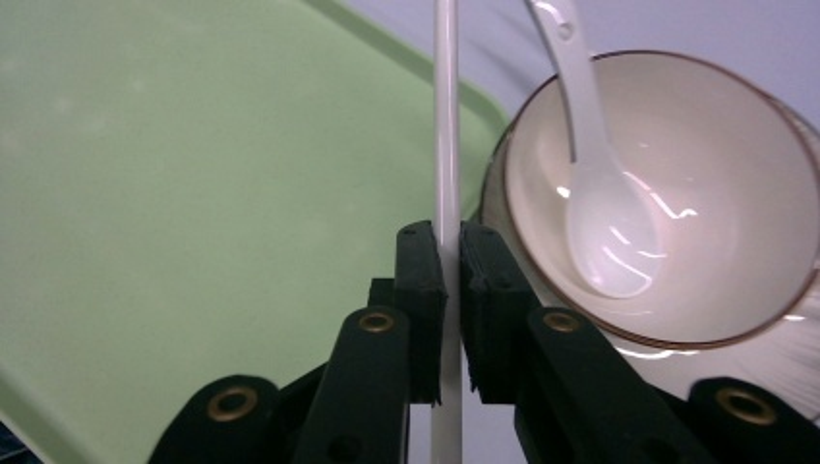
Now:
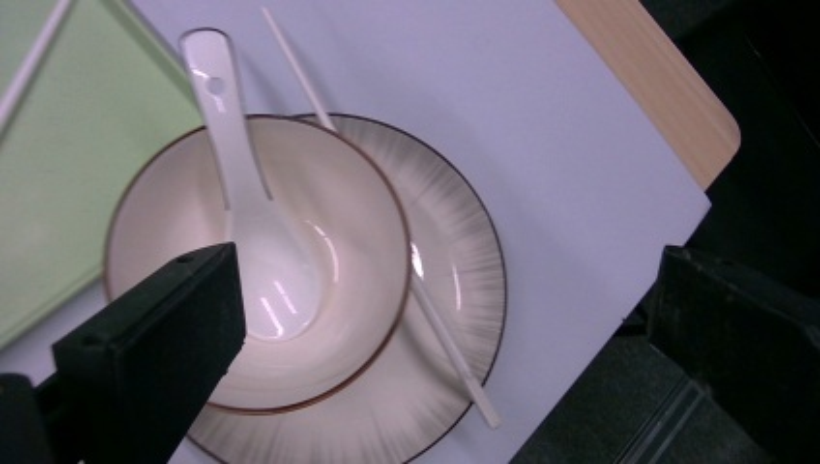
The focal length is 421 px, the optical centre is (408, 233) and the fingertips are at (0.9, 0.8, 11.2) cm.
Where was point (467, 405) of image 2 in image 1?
out of view
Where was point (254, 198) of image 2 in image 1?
[597, 144]
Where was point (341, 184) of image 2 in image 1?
[674, 126]
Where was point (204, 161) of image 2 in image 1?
[552, 113]
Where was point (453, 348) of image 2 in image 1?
out of view
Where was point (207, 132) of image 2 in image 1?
[559, 80]
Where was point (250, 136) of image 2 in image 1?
[596, 78]
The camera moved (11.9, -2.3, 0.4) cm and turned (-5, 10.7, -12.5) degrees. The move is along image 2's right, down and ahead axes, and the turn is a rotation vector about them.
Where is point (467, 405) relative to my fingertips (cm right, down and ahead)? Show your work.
In image 1: out of view, so can't triangulate
Depth: about 21.8 cm
Right of the camera = (x - centre x) * depth / focal length = (467 - 408) * 21.8 / 421 = 3.1 cm
Down from the camera = (y - centre y) * depth / focal length = (405 - 233) * 21.8 / 421 = 8.9 cm
From the fingertips = (right, down, depth) - fingertips = (3.1, 8.9, 21.8) - (0.9, 0.8, 11.2) = (2.2, 8.1, 10.6) cm
If I closed now, would that point be between the fingertips? no
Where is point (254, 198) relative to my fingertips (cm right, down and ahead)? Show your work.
In image 1: (597, 144)
Lens distortion: small
With the camera's turn undone = (597, 144) rotated by (5, -10.7, 12.5) degrees = (529, 145)
Parallax in x = 529 - 254 = 275 px
Pixels from centre = 529 - 408 = 121 px
Depth = (focal length * move right - pixels from centre * move ahead) / parallax = (421 * 11.9 - 121 * 0.4) / 275 = (5009.9 - 48.4) / 275 = 4961.5 / 275 = 18.0 cm
Right of the camera = (x - centre x) * depth / focal length = (254 - 408) * 18.0 / 421 = -6.6 cm
Down from the camera = (y - centre y) * depth / focal length = (198 - 233) * 18.0 / 421 = -1.5 cm
From the fingertips = (right, down, depth) - fingertips = (-6.6, -1.5, 18.0) - (0.9, 0.8, 11.2) = (-7.5, -2.3, 6.8) cm
If I closed now, would that point be between the fingertips? no
